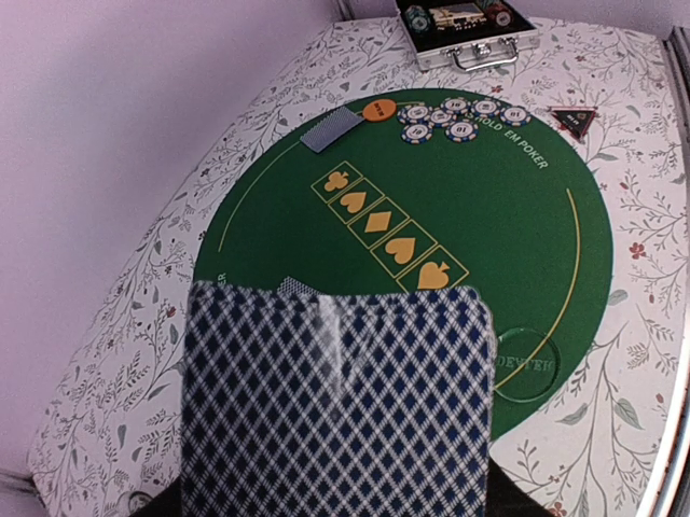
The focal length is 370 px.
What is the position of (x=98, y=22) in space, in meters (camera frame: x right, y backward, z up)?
(-0.349, -0.374, 0.332)

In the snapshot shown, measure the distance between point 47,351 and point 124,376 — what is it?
17.6 cm

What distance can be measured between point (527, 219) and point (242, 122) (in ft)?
1.68

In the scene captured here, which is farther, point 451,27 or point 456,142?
point 451,27

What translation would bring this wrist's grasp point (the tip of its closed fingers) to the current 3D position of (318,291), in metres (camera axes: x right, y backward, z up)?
(-0.024, -0.273, 0.014)

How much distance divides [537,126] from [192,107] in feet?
1.74

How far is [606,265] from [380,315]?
1.004ft

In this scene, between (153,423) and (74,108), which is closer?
(153,423)

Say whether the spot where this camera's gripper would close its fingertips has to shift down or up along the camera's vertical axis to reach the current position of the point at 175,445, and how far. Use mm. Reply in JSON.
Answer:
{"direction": "down", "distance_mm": 153}

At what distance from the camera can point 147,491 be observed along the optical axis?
307 mm

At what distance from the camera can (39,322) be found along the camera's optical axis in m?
0.42

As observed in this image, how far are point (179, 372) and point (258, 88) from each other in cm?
54.2

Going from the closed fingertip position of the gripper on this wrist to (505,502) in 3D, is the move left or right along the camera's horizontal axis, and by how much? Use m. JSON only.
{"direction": "right", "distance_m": 0.030}

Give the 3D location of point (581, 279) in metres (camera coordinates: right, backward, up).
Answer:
(0.208, -0.273, -0.023)

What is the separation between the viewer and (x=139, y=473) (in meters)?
0.32

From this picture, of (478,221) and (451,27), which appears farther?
(451,27)

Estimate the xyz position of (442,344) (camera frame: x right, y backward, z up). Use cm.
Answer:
(1.8, -6.4, -1.7)

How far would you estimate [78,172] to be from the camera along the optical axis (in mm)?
428

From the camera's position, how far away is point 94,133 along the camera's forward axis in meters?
0.43

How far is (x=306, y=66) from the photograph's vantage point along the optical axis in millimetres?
659

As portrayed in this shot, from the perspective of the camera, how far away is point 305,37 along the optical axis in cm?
71.8

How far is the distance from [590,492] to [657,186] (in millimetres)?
303

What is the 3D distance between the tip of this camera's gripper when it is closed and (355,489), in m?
0.04

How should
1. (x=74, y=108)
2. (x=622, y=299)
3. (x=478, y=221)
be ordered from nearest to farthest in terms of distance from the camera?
(x=622, y=299), (x=478, y=221), (x=74, y=108)

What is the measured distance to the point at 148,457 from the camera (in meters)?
0.33

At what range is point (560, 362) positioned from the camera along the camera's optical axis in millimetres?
247

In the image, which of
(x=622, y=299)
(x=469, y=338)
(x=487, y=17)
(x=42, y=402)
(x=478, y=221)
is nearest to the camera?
(x=469, y=338)
